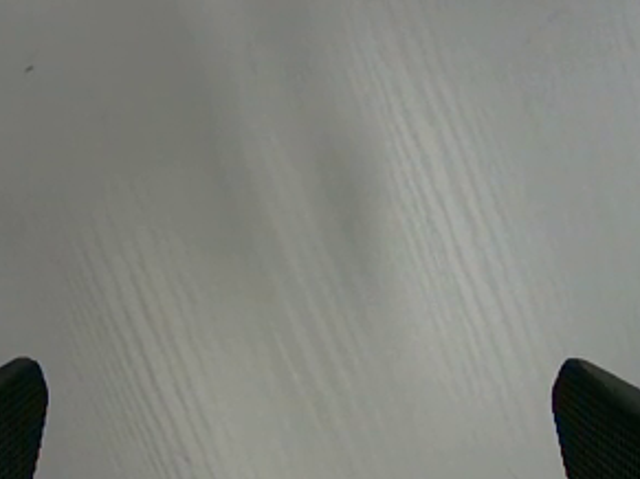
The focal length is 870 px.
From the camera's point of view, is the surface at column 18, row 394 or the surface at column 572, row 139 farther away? surface at column 572, row 139
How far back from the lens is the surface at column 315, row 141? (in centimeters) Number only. 27.5
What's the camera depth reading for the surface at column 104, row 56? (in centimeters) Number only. 26.9
